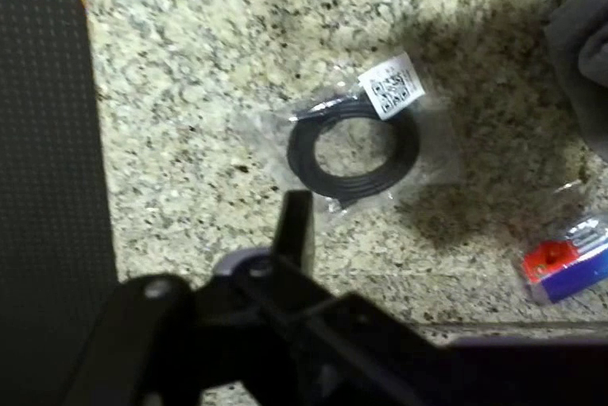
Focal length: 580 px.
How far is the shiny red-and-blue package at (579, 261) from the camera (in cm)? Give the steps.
Actual size ~ 7.6 cm
Edges: (564, 230), (591, 286)
Size in pixels = sqrt((591 - 564)**2 + (286 - 230)**2) = 62 px
Distance = focal length * actual size / size in pixels = 580 * 7.6 / 62 = 71.1 cm
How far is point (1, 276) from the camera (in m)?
1.79
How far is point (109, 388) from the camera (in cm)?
8.4
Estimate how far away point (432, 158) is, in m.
0.62
